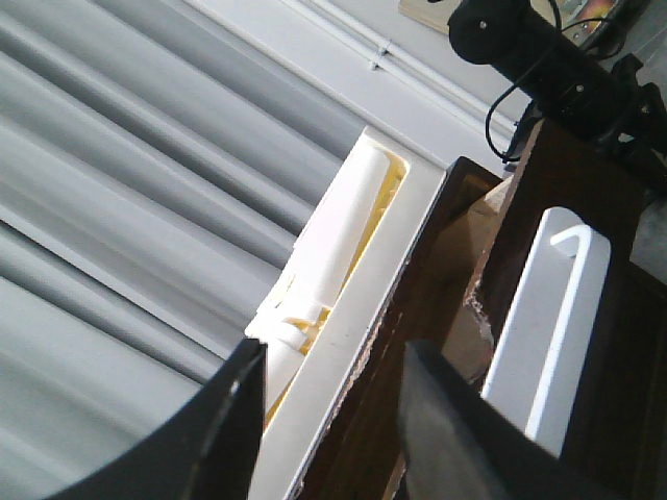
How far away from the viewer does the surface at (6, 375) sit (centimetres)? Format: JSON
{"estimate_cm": 74.8}

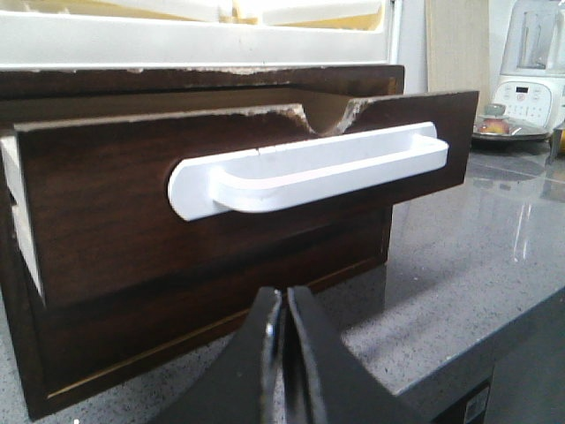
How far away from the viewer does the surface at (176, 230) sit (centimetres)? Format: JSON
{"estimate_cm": 21.6}

